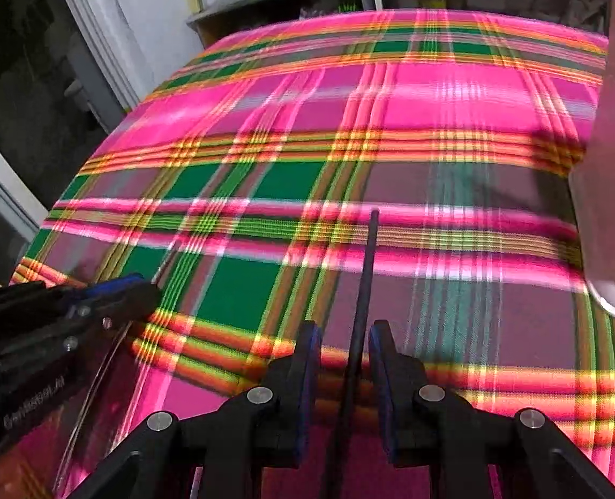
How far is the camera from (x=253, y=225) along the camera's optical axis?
7.12 inches

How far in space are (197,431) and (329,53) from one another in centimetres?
34.7

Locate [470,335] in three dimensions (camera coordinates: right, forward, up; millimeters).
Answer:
(62, 113, -34)

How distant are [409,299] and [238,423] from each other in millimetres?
87

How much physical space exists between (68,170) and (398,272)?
9.622 feet

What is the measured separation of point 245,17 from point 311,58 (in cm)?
118.6

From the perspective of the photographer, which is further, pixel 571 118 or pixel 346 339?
pixel 571 118

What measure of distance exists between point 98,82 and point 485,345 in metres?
2.010

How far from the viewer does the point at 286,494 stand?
9.8 centimetres

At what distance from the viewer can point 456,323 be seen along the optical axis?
118 millimetres

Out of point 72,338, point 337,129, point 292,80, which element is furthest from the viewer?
point 292,80

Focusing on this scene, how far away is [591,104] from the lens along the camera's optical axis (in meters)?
0.167

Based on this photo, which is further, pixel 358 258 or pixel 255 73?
pixel 255 73

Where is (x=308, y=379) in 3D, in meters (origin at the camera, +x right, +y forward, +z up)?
(0.000, 0.090, -0.037)

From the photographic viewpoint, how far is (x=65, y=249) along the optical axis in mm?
236

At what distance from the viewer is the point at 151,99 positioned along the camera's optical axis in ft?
1.246

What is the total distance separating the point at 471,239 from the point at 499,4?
1.426 m

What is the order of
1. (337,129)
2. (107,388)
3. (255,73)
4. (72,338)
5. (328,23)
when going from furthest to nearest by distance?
(328,23)
(255,73)
(337,129)
(107,388)
(72,338)

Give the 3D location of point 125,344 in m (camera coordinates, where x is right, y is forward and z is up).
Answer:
(-0.103, 0.159, -0.052)

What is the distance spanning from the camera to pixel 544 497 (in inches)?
1.47

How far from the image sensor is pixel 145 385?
0.464 feet

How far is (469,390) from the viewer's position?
0.333 feet

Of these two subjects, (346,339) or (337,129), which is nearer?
(346,339)
